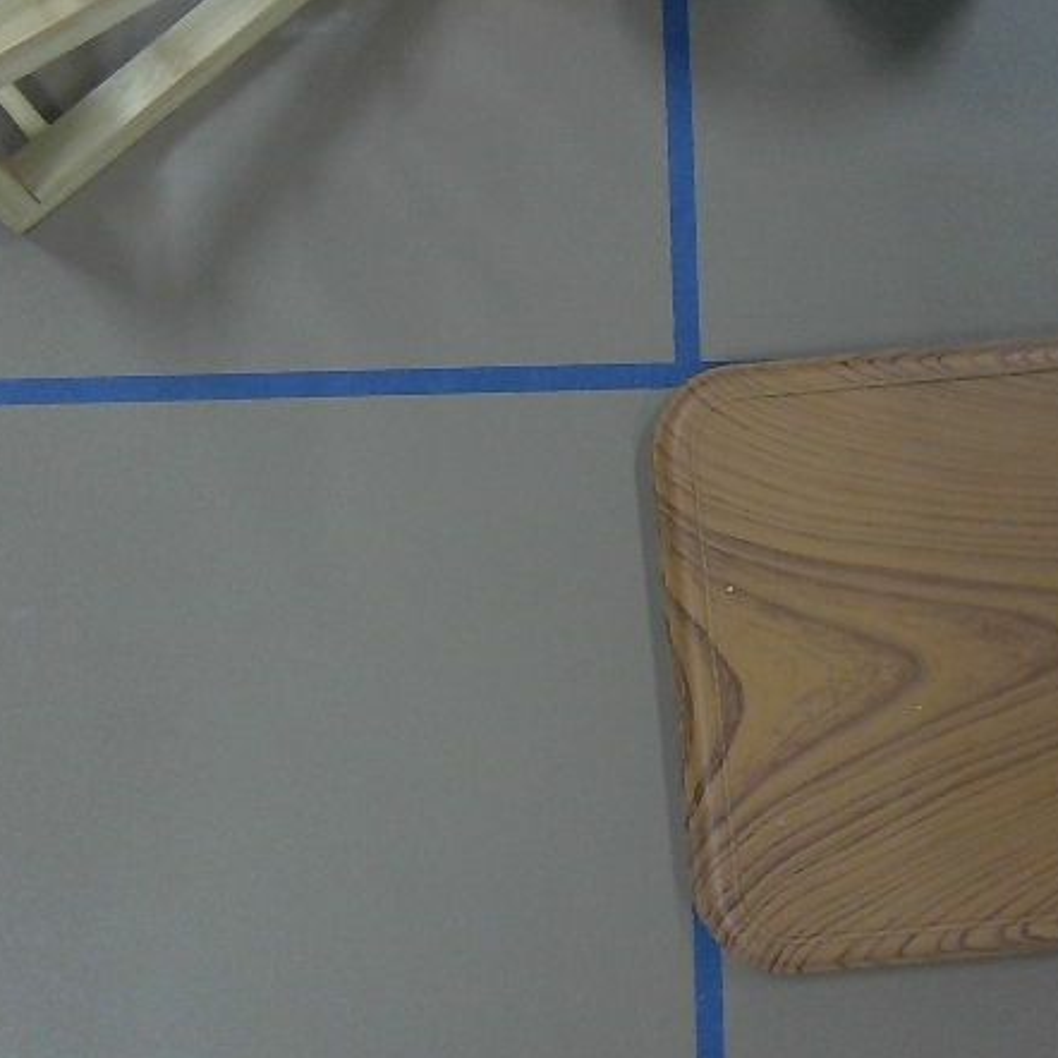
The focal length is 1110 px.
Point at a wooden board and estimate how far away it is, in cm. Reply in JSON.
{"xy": [975, 580], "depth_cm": 40.0}
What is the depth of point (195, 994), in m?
0.40
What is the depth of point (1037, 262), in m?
0.42
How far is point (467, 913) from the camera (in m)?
0.40
